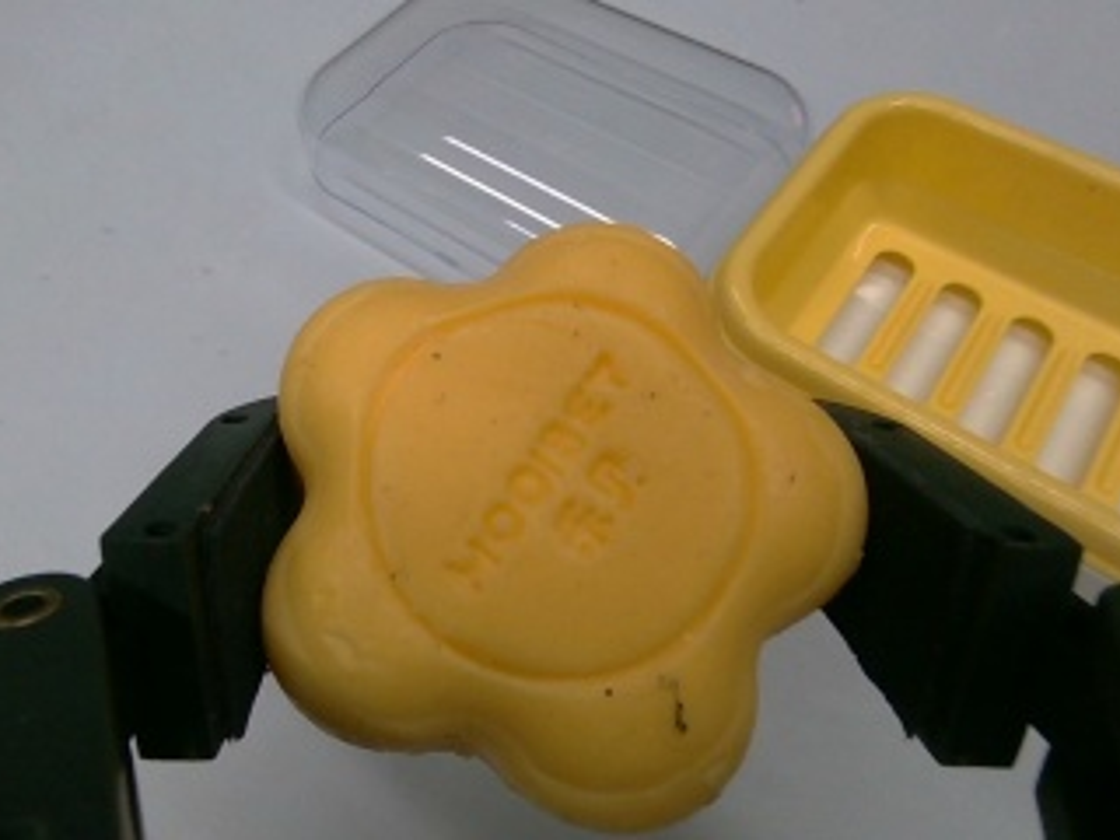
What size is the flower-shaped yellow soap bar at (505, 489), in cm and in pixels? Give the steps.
Physical span: about 5.6 cm
Opposite edges: (281, 408), (821, 604)
Span in pixels = sqrt((821 - 281)^2 + (604 - 408)^2) = 574 px
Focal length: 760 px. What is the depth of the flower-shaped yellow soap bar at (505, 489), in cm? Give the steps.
Distance from the camera = focal length * physical span / span in pixels = 760 * 5.6 / 574 = 7.4 cm
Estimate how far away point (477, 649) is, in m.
0.066
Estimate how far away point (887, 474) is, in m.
0.079
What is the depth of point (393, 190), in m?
0.226
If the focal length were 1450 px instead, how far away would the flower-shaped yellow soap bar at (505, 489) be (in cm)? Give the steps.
Distance from the camera = focal length * physical span / span in pixels = 1450 * 5.6 / 574 = 14.1 cm
